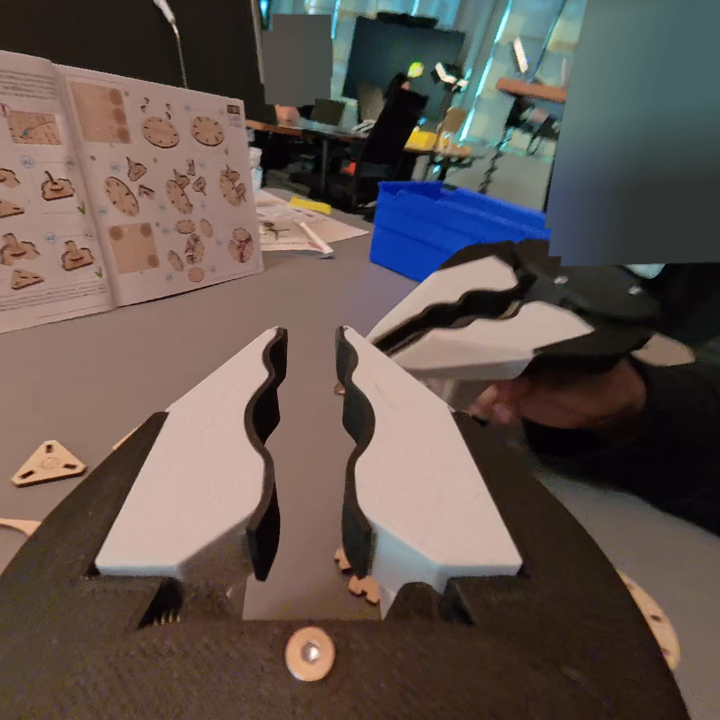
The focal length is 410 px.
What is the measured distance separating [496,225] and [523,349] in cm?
35.4

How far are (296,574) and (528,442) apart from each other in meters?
0.209

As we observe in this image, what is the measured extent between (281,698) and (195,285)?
0.387 metres

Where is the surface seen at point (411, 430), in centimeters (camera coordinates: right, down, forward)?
(1.1, 1.6, 9.2)

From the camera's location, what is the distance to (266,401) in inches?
3.94

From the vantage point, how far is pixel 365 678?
0.047 m

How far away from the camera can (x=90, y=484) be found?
7.1cm

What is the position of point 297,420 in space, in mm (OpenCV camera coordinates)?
(-42, 41, 269)

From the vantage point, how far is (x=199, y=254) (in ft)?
1.264

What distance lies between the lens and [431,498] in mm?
76

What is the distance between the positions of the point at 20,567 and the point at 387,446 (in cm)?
6.6

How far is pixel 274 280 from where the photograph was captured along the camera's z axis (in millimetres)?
455

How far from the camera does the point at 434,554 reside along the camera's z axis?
66mm

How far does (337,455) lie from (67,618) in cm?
20.3

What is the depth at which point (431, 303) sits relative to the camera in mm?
184

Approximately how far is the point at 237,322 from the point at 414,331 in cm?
22.1

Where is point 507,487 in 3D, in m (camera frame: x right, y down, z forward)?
(0.027, 0.024, 0.079)

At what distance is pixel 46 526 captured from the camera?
0.063m
